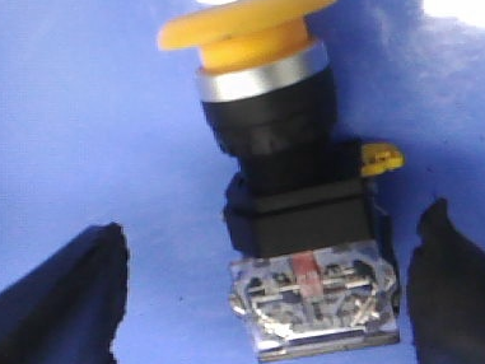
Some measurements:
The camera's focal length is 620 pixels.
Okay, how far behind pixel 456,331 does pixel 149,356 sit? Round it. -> 4 inches
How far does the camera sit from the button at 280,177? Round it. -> 5 inches
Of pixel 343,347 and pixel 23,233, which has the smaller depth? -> Pixel 343,347
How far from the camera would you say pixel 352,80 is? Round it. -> 6 inches
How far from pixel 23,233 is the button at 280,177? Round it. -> 3 inches
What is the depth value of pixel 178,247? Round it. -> 7 inches
